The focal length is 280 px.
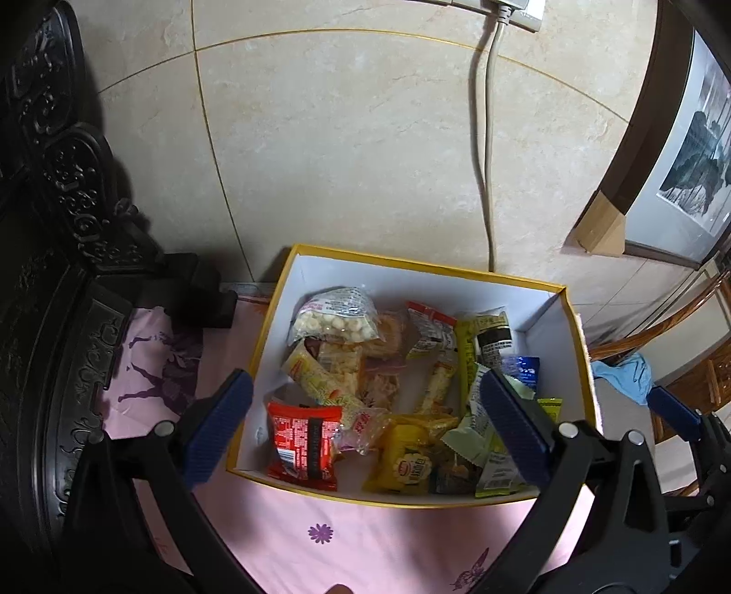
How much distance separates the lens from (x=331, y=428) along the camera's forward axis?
0.207m

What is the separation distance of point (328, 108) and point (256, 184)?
0.111 m

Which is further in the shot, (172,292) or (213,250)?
(213,250)

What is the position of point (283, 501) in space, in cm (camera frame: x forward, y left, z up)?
(22.7, 8.6, -22.2)

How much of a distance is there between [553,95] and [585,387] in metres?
0.295

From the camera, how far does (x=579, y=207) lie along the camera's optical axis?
28.9 centimetres

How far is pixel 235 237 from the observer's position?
322mm

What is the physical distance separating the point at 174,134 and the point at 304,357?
0.262 meters

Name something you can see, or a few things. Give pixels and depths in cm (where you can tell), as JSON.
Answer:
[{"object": "yellow-rimmed box", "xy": [424, 269], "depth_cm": 27.8}, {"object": "yellow packet", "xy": [406, 461], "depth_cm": 21.6}, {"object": "pink cloth", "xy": [366, 539]}, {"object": "red packet", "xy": [304, 440], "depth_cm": 20.3}, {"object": "tiled wall", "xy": [342, 137], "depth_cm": 23.1}, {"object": "dark carved cabinet", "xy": [54, 229]}]

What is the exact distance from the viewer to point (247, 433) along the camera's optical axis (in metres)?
0.183

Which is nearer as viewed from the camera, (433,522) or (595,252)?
(433,522)

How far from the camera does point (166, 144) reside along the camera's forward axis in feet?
0.674

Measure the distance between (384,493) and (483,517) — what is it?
0.422ft

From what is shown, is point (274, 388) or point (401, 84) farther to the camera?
point (274, 388)

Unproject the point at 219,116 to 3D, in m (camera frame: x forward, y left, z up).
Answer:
(0.197, 0.134, 0.161)

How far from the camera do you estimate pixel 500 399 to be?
0.094 metres

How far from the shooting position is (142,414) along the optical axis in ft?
0.837

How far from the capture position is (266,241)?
333 millimetres
